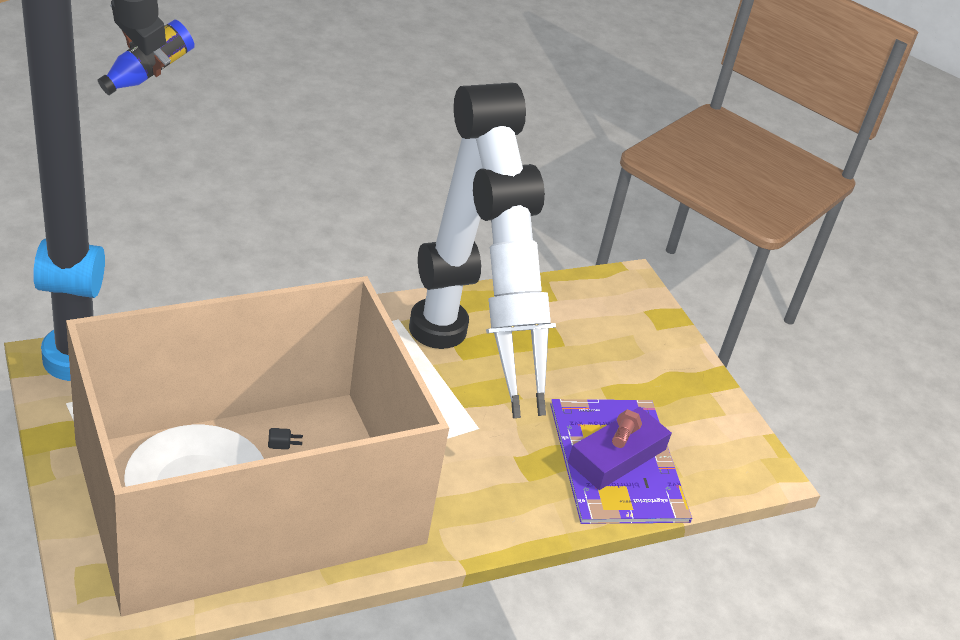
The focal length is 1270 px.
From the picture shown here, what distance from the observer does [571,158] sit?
378.2 cm

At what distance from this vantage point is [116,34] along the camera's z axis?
392.7 centimetres

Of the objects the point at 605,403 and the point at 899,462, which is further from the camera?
the point at 899,462

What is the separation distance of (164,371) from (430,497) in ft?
1.31

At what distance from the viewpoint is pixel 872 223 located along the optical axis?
3761 mm

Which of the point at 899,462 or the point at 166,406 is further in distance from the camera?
the point at 899,462

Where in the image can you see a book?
[629,492]

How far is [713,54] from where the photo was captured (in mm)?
4432

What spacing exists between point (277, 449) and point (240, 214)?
165.5 cm

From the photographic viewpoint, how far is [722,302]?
3358 millimetres

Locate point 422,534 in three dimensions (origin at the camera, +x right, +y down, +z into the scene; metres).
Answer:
(-0.076, 0.282, 1.677)

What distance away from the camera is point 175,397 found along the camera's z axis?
174.4cm

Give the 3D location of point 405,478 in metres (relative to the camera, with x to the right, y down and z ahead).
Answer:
(-0.093, 0.197, 1.585)

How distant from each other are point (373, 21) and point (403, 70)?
0.32 metres

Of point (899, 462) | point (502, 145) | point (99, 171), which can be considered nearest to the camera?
point (502, 145)

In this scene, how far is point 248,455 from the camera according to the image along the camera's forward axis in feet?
5.71

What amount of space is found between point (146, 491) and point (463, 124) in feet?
2.11

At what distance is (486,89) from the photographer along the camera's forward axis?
5.557ft

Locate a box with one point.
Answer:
(616,460)
